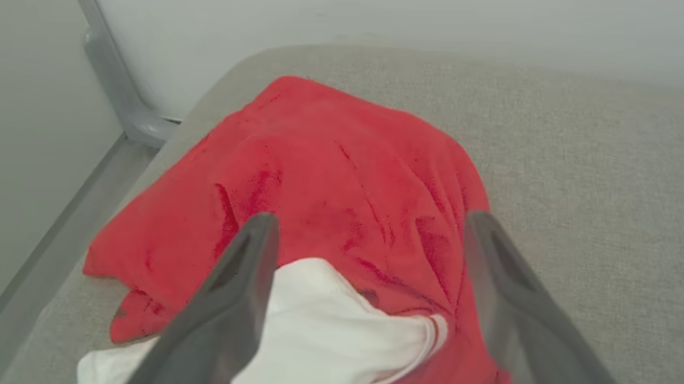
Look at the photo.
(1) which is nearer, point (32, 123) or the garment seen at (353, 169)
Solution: The garment seen at (353, 169).
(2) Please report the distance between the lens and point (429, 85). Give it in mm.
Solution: 398 millimeters.
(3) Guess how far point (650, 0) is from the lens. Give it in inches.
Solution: 18.1 inches.
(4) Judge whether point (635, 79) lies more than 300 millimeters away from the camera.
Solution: Yes.
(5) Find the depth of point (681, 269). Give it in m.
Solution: 0.246 meters.
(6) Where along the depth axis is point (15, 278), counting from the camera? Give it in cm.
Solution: 67.3 centimeters.
